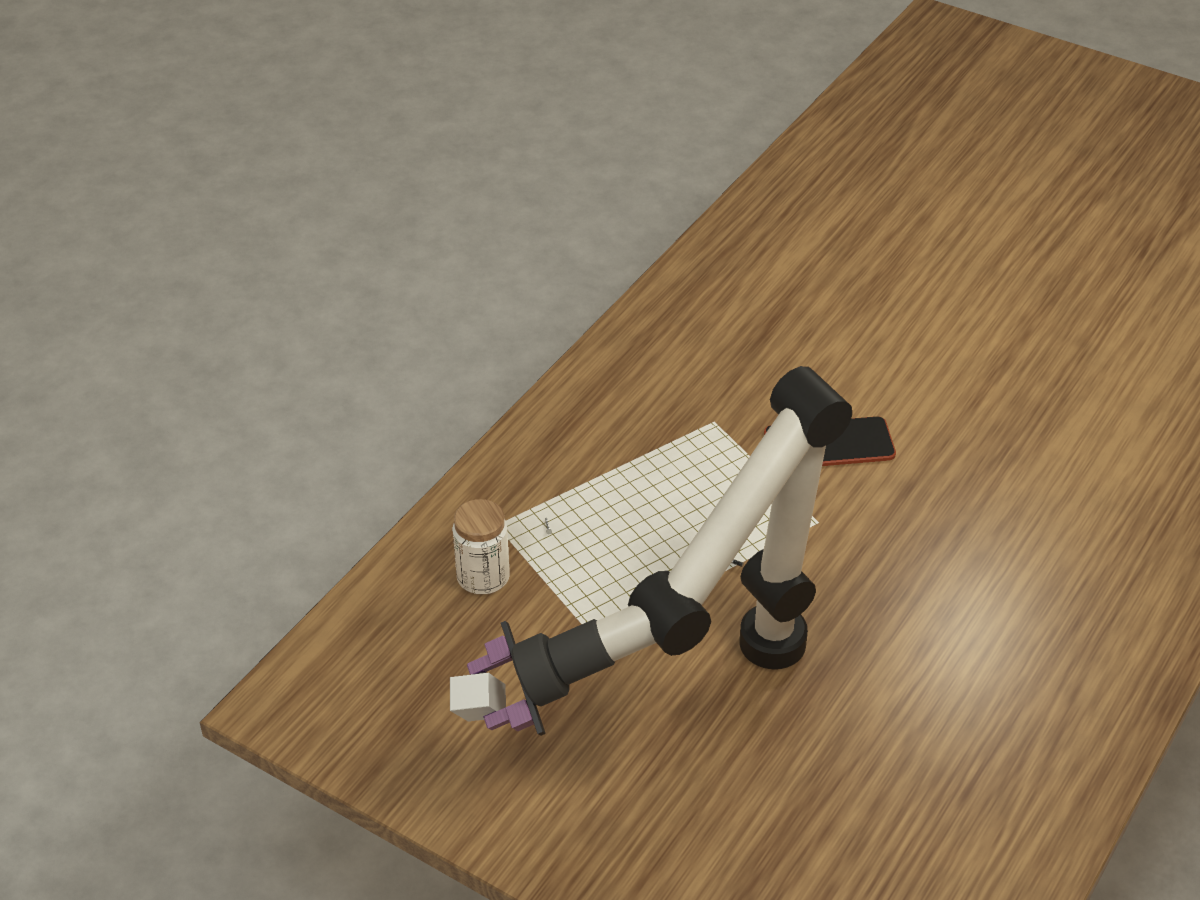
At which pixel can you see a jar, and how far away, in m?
(481, 546), 2.184 m

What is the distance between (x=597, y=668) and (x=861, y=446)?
2.139ft

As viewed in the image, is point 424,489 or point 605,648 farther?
point 424,489

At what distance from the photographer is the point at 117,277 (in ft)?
11.964

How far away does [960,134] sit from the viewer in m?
2.914

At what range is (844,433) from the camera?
7.970ft

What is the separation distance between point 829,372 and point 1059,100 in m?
0.758

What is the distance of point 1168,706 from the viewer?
212.3 cm

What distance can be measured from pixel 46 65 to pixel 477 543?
8.053ft

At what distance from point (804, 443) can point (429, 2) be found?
2.706 metres

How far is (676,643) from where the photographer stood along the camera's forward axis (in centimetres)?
188.1

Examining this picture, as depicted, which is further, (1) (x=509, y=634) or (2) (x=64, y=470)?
(2) (x=64, y=470)

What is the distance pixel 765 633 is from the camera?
7.035ft

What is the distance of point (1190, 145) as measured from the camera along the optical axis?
9.483 ft

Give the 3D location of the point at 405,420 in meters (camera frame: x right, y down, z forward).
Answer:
(-0.343, -0.052, 3.356)

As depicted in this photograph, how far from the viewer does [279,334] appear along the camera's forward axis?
352.4cm

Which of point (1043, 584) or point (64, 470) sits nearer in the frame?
point (1043, 584)

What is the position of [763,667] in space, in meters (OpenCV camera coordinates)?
(0.185, 0.247, 2.160)
